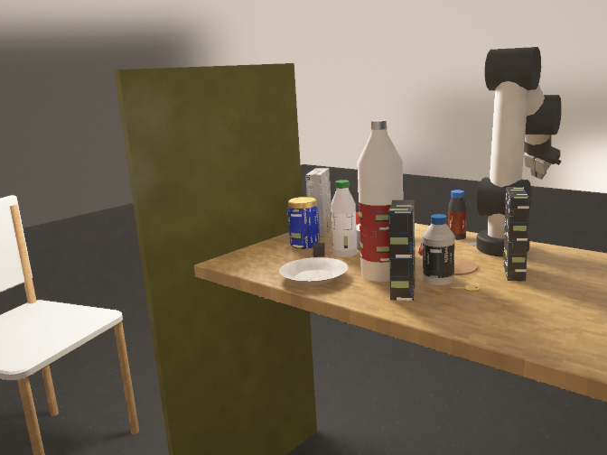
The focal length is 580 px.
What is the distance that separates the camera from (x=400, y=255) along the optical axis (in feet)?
3.36

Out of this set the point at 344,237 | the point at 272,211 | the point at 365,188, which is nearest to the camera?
the point at 365,188

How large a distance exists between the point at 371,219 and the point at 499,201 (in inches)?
12.12

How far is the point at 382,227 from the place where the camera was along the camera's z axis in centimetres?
111.4

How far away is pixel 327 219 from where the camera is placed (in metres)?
1.49

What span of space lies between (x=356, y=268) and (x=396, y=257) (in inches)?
8.32

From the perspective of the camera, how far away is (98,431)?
2.15m

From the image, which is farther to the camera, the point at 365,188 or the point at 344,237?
the point at 344,237

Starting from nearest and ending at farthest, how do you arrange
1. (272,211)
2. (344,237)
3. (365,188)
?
(365,188), (344,237), (272,211)

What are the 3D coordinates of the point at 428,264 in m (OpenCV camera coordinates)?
(0.240, 0.072, 1.105)

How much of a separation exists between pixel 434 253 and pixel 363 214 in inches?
6.09

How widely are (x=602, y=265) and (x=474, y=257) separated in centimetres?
25.6

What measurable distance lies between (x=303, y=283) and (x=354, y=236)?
21.3 cm

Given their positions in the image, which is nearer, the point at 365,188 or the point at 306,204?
the point at 365,188

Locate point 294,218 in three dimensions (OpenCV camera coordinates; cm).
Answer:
(-2.0, -2.2, 136.2)

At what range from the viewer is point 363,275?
3.839 ft

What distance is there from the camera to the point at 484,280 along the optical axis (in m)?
1.11

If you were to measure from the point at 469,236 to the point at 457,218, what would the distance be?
70 mm

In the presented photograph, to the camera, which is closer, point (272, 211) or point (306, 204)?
point (306, 204)

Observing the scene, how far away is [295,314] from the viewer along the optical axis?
1.87 metres

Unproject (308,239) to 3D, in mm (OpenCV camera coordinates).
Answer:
(12, 29, 1372)

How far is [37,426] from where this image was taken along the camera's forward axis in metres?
1.72

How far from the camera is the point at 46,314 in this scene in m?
2.04
